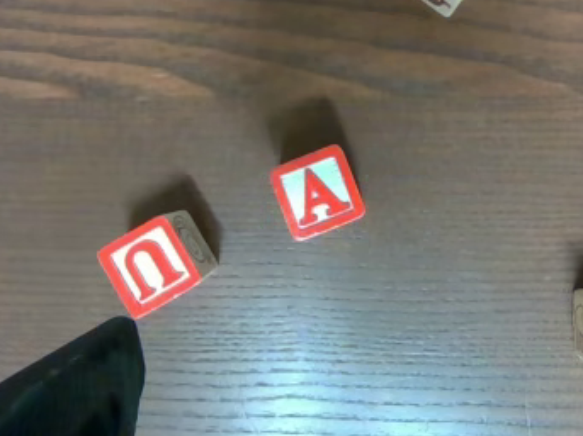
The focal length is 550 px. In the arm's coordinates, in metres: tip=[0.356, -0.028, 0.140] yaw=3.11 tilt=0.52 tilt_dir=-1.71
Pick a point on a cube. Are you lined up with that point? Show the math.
Cube: at (320, 190)
Spot straight below the gripper: (348, 251)
Error right in the picture ≈ -0.012 m
Error up in the picture ≈ 0.027 m
Picture right, in the arm's axes = (cos(yaw), sin(yaw)) = (cos(3.11), sin(3.11)) = (-1.000, 0.032)
Picture up, in the arm's axes = (-sin(yaw), cos(yaw)) = (-0.032, -1.000)
Move = error right × picture right + error up × picture up = -0.012 × (-1.000, 0.032) + 0.027 × (-0.032, -1.000) = (0.011, -0.027) m
New position = tip + move = (0.356, -0.028) + (0.011, -0.027) = (0.367, -0.055) m
Distance to move = √(0.011² + (-0.027)²) = 0.029 m
Lined up (within 0.02 m)? 0.029 ≥ 0.02, so no
